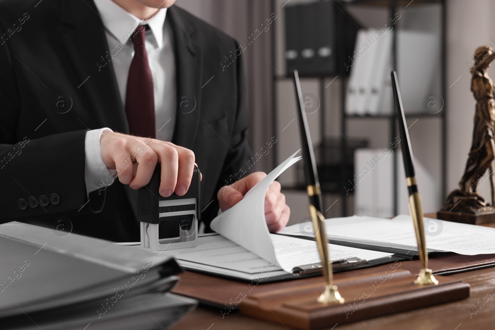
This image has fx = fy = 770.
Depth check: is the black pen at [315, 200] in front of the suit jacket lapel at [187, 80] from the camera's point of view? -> Yep
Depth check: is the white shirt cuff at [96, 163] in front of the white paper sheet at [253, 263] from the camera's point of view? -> Nope
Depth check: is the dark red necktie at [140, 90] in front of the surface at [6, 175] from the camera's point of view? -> Nope
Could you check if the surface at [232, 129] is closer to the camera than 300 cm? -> Yep
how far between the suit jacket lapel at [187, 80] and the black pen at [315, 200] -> That's roughly 668 mm.
